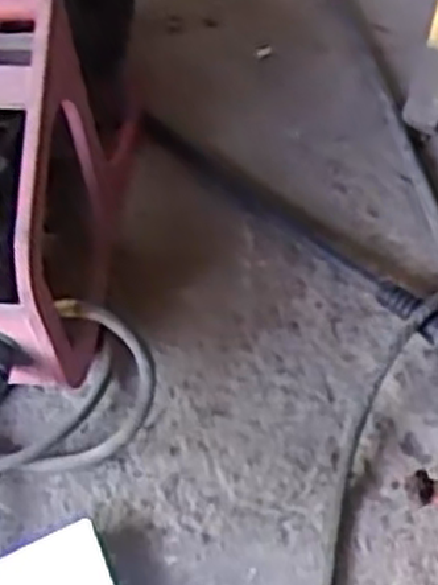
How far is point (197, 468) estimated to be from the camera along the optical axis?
3.147 ft

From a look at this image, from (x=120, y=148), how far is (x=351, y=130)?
25.2cm

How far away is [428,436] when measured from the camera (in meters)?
0.960

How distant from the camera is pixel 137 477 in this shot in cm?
95.9

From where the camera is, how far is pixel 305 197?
3.676 feet

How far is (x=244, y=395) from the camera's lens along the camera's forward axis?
3.287 ft

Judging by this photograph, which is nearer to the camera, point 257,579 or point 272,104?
point 257,579

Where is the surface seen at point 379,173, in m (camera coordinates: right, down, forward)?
(0.170, -0.125, 1.128)

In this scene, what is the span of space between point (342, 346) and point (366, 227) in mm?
143

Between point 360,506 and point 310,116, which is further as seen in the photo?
point 310,116

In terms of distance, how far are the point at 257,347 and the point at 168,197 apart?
193 millimetres

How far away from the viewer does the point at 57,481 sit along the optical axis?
95.6 cm

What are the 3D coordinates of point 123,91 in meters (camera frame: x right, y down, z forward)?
(-0.102, -0.213, 1.150)

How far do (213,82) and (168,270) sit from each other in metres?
0.262

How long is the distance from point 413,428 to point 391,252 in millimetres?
193

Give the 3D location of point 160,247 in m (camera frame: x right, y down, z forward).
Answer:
(-0.059, -0.045, 1.085)

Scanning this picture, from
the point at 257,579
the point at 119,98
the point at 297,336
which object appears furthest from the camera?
the point at 119,98

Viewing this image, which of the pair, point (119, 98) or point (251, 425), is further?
point (119, 98)

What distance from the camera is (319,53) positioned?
1.213 m

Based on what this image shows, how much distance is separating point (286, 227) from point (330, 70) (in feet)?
0.716

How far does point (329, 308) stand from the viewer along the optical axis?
3.420 ft

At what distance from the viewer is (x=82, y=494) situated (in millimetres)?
952

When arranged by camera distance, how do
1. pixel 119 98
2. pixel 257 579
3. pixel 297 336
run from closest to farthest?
pixel 257 579 → pixel 297 336 → pixel 119 98
